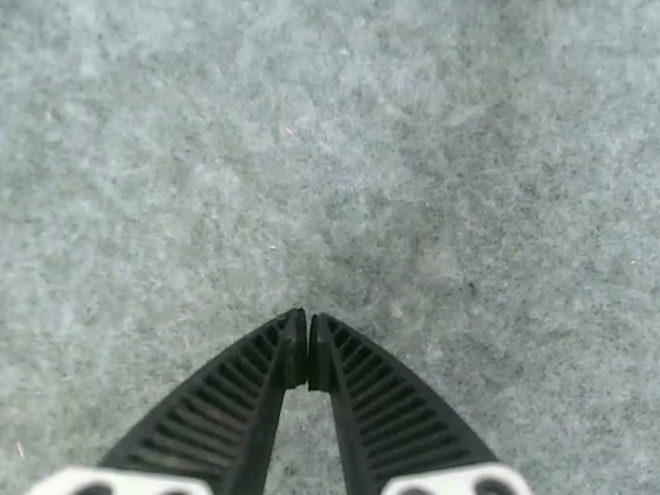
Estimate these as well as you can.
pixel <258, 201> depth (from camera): 5 in
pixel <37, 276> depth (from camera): 5 in
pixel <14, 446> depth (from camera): 5 in
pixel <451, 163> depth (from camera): 6 in
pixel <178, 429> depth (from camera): 3 in
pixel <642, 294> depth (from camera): 6 in
